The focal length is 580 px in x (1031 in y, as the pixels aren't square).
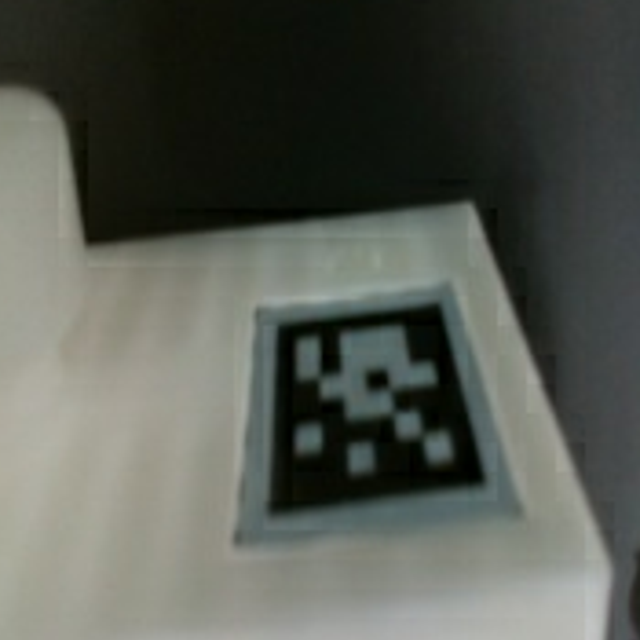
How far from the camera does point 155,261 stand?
0.081m

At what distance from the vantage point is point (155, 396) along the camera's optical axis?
0.212ft

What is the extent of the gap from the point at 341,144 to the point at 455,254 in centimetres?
1.8

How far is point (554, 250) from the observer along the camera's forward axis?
8.5 centimetres

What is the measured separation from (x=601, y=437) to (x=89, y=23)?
0.085m

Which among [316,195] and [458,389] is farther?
[316,195]

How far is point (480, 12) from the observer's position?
7.6cm

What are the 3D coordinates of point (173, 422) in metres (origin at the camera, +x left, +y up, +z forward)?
(0.015, -0.006, 0.062)

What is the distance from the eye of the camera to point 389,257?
0.077 m

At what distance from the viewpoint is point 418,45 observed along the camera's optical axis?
77 millimetres

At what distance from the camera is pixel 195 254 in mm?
81

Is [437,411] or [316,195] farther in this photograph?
[316,195]

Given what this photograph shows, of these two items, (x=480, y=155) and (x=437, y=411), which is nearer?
(x=437, y=411)

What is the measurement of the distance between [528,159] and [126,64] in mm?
56

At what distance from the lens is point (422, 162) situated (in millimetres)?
81

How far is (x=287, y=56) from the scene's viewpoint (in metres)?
0.077

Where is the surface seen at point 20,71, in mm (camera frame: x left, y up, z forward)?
(39, 18, 78)

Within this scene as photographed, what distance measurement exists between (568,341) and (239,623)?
63mm

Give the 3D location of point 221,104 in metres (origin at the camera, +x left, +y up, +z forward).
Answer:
(0.013, 0.017, 0.079)

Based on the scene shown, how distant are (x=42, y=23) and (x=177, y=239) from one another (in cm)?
2.3
